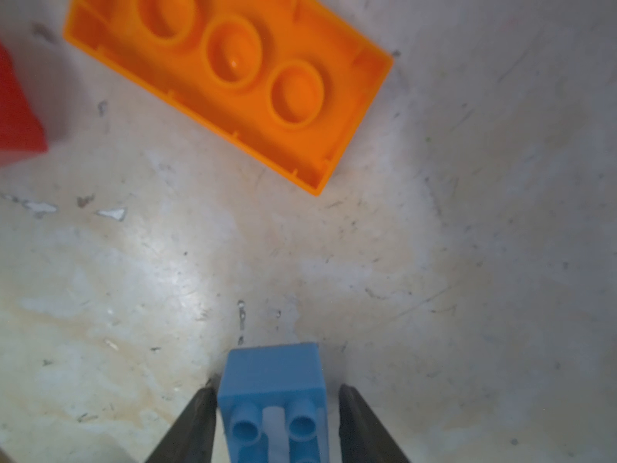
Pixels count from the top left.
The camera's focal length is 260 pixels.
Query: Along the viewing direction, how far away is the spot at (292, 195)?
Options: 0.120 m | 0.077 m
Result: 0.077 m
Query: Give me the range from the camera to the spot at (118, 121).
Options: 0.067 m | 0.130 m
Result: 0.067 m
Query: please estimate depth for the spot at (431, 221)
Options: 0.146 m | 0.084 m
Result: 0.084 m
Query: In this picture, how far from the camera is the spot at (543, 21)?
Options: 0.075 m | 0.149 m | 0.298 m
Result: 0.075 m
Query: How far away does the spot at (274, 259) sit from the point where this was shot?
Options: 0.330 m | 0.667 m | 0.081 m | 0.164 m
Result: 0.081 m
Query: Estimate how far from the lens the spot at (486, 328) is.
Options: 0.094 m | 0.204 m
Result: 0.094 m
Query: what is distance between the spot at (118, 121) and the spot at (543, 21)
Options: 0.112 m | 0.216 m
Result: 0.112 m
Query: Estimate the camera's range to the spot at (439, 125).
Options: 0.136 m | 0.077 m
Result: 0.077 m
